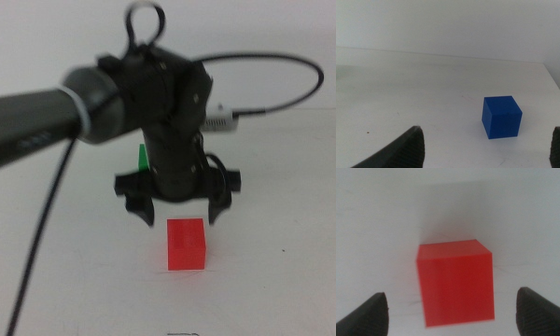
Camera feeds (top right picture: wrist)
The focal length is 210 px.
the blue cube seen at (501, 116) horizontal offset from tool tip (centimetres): right by 2.9
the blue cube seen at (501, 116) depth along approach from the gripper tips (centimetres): 18.9
